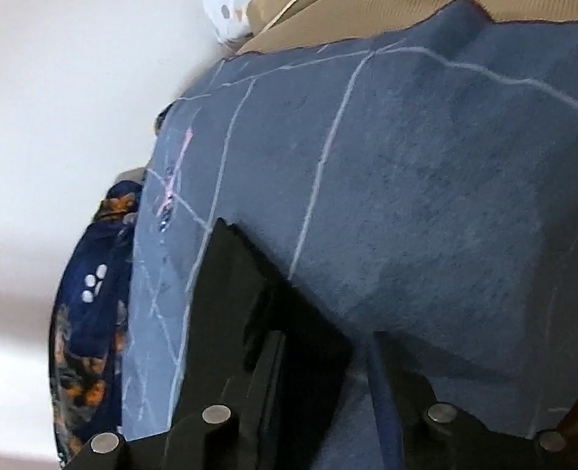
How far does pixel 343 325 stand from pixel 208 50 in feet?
2.318

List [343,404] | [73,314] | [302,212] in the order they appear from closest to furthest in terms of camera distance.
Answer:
[343,404] → [302,212] → [73,314]

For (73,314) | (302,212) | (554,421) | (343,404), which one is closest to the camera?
(554,421)

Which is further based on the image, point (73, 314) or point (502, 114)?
point (73, 314)

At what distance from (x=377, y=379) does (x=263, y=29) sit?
1.619 ft

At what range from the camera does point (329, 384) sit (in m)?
0.132

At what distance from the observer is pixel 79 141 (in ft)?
2.013

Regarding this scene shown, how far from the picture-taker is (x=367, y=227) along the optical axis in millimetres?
130

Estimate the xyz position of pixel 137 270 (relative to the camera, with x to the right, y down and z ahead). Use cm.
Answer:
(-24.0, 5.4, 55.0)

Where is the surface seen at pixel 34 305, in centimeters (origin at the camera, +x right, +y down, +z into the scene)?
(-53.7, 14.0, 63.3)

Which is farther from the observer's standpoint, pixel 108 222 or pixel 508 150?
pixel 108 222

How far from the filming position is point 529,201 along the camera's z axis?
0.304 ft

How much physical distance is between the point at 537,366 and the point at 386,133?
0.309 feet

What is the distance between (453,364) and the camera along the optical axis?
0.102 m

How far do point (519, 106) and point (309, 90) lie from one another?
10.9 centimetres

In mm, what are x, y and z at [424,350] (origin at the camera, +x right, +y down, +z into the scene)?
(43, 37, 109)

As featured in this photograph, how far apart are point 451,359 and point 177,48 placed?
0.738 metres

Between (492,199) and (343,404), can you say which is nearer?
(492,199)

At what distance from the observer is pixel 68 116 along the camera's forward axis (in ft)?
1.938

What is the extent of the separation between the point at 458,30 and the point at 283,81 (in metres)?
0.114

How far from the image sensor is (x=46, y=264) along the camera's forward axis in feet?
2.077

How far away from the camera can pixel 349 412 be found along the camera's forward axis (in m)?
0.124

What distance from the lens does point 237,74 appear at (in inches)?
12.53
